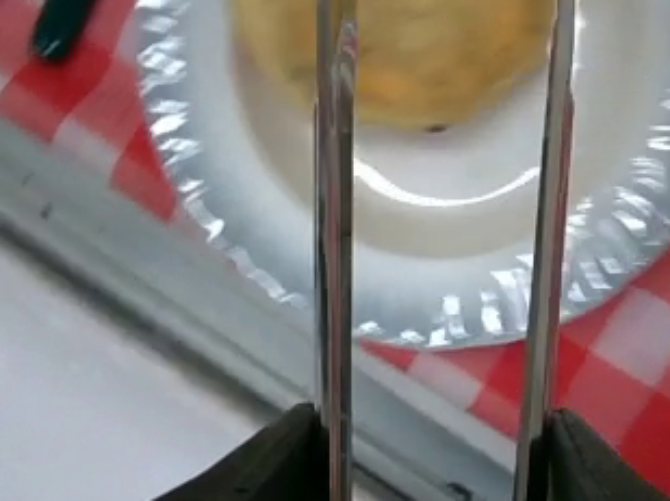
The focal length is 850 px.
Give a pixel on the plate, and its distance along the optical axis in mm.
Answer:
(664, 172), 279 mm

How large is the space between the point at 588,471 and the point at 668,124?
0.206 m

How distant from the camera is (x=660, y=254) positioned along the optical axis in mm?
309

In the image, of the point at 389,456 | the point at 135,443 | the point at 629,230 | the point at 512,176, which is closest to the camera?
the point at 629,230

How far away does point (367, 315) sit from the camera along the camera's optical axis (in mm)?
311

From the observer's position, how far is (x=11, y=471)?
40.5cm

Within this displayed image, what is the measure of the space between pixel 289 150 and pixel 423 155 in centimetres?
5.0

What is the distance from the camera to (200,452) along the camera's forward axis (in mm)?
376

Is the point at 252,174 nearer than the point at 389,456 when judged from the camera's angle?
Yes

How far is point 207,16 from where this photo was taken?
12.63 inches

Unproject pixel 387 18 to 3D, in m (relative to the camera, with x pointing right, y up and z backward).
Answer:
(0.017, 0.075, -0.282)

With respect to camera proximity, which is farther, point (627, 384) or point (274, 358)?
point (274, 358)

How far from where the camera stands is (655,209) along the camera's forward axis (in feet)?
0.919

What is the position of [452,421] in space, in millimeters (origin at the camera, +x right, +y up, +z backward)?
(48, -70, -341)

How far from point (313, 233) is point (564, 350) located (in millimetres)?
106

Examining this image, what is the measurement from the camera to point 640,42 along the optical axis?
0.285 meters

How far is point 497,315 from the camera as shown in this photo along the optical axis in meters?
0.299
